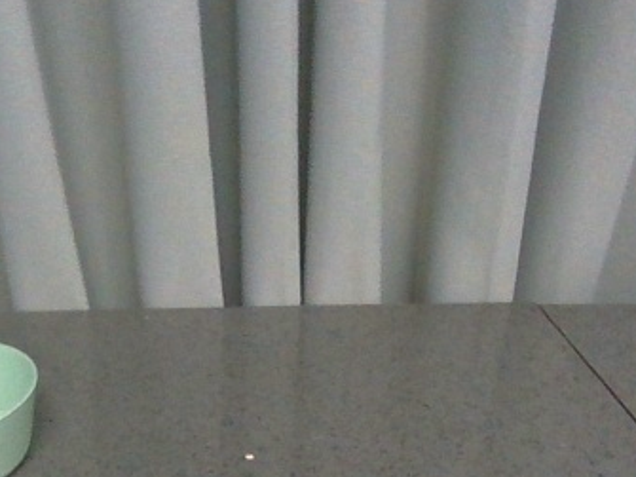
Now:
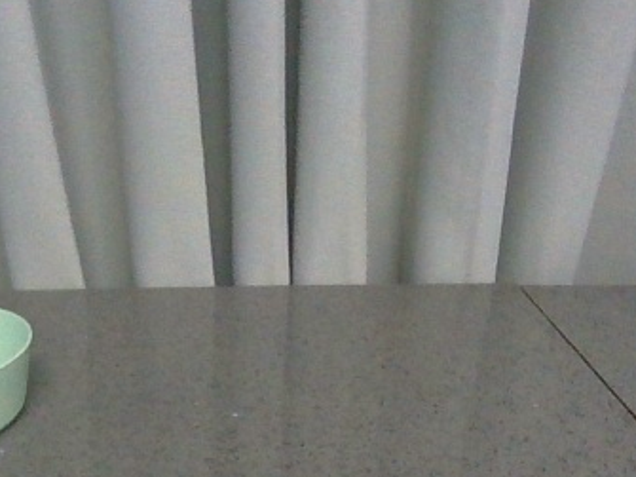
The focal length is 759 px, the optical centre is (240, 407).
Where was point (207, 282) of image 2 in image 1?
[216, 300]
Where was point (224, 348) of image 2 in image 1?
[236, 377]
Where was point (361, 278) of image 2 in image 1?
[375, 295]
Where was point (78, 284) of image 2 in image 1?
[82, 302]
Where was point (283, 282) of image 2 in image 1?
[295, 300]
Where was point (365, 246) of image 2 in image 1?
[379, 261]
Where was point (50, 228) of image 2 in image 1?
[52, 246]
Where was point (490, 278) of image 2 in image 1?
[509, 295]
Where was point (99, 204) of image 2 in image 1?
[103, 220]
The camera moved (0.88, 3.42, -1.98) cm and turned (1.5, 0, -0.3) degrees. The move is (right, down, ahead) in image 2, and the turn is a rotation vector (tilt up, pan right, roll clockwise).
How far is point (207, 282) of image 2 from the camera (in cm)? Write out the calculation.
Same point in image 1: (216, 300)
Lens distortion: small
Corrected for the turn = (216, 300) rotated by (-1.5, 0, 0.3) degrees = (217, 320)
Parallax in y = 320 - 282 = 38 px
Pixels from centre = 320 - 407 = -87 px
Depth = (focal length * move down - pixels from centre * move ahead) / parallax = (759 * 3.42 - (-87) * (-1.98)) / 38 = (2595.78 - 172.26) / 38 = 2423.52 / 38 = 63.8 cm
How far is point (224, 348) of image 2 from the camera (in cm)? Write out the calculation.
Same point in image 1: (236, 377)
Lens distortion: small
Corrected for the turn = (236, 377) rotated by (-1.5, 0, 0.3) degrees = (236, 397)
Parallax in y = 397 - 348 = 49 px
Pixels from centre = 397 - 407 = -10 px
Depth = (focal length * move down - pixels from centre * move ahead) / parallax = (759 * 3.42 - (-10) * (-1.98)) / 49 = (2595.78 - 19.8) / 49 = 2575.98 / 49 = 52.6 cm
